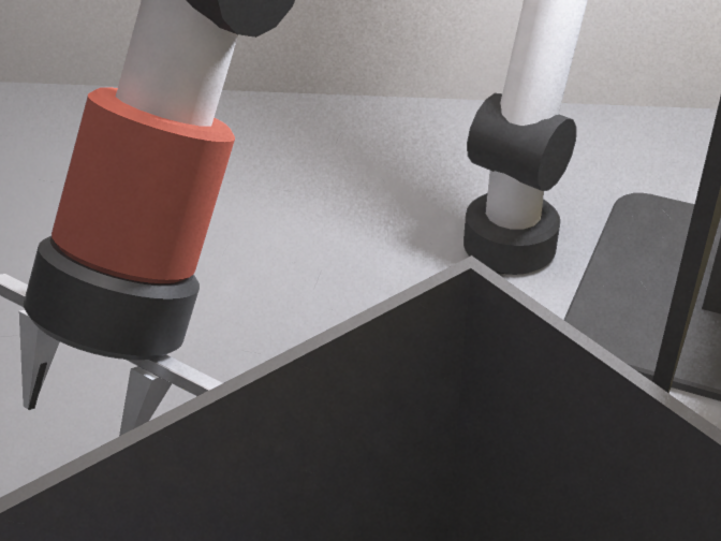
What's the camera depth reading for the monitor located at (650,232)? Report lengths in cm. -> 87.4 cm
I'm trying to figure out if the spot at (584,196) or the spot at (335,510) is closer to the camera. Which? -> The spot at (335,510)
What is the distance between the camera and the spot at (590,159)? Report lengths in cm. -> 97.7 cm
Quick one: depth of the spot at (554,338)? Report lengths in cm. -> 46.6 cm
